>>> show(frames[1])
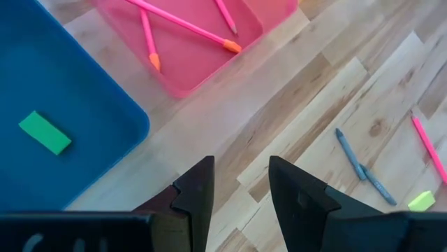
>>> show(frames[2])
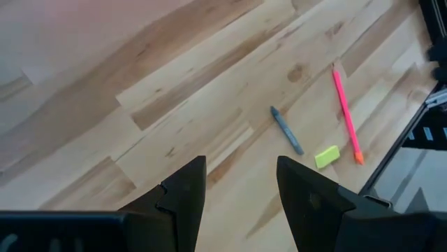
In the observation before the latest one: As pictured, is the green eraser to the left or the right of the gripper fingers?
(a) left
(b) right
(a) left
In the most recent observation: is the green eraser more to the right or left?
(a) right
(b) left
(a) right
